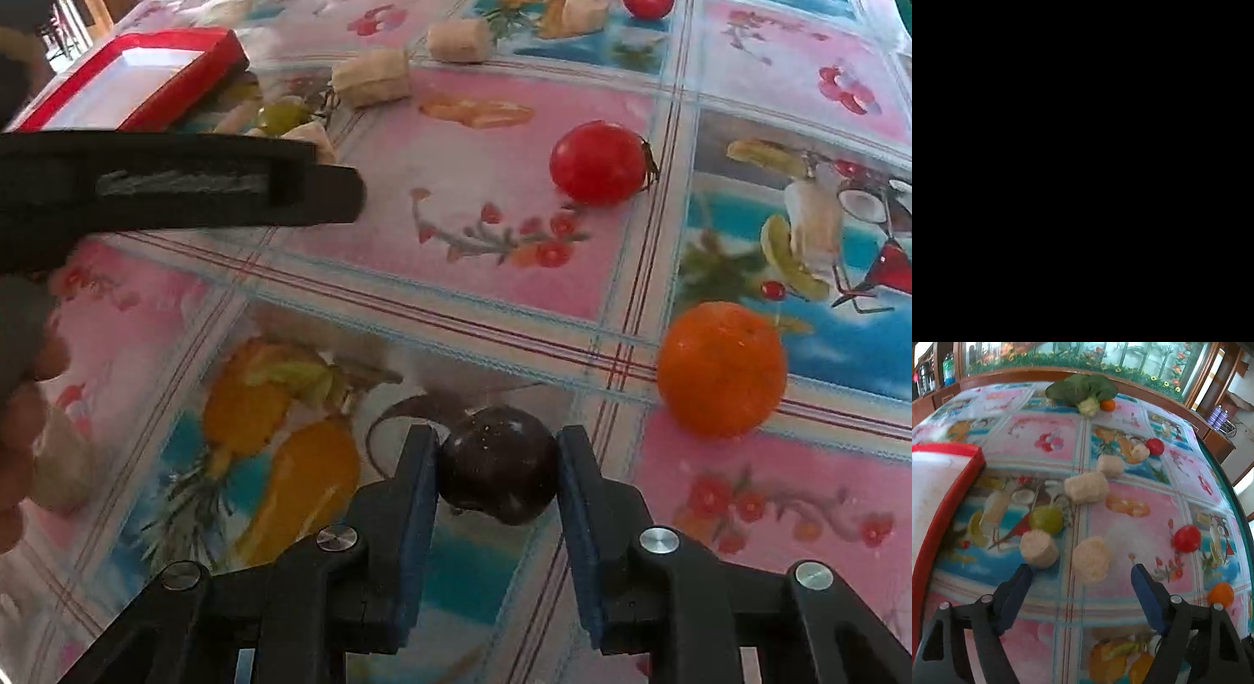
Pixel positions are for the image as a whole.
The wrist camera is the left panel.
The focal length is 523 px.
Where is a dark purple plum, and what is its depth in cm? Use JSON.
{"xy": [500, 469], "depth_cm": 10.6}
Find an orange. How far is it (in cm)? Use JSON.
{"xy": [722, 369], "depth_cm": 11.7}
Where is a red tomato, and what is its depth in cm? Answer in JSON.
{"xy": [599, 162], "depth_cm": 16.9}
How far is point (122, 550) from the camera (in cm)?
12.6
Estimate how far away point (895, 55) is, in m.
0.243
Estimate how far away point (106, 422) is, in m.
0.155
